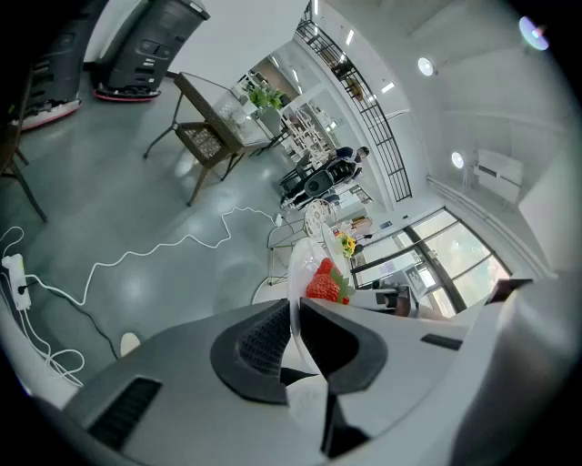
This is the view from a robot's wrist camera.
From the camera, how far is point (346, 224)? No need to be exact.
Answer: 48 inches.
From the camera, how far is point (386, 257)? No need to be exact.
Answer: 164 inches.
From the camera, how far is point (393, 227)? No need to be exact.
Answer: 180 inches.
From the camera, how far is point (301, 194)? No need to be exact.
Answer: 96 inches.
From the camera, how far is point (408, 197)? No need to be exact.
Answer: 193 inches.
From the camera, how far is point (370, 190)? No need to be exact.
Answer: 218 inches.
